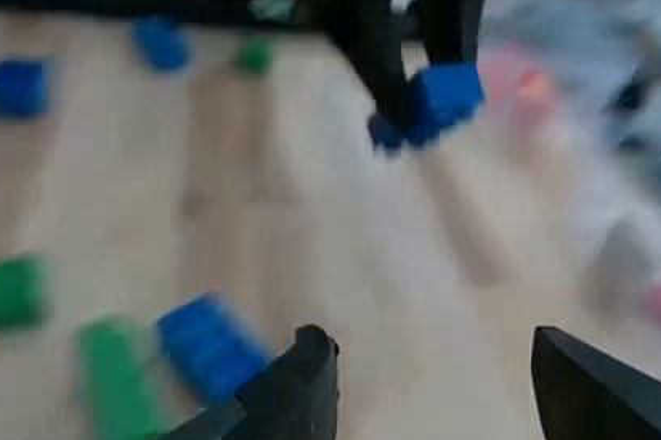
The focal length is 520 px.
if the gripper stays where it is, does the green block at [109, 339] have to go left to line up with it? (yes/no)
Answer:
No.
Is the straight-line distance from the robot's fingertips to the blue block at [217, 357] at most 7.5 cm? (yes/no)
Answer:
No.
With a forward move of 14 cm, do the fingertips end up beyond where they'd be level with the green block at [109, 339]? (yes/no)
Answer:
Yes.
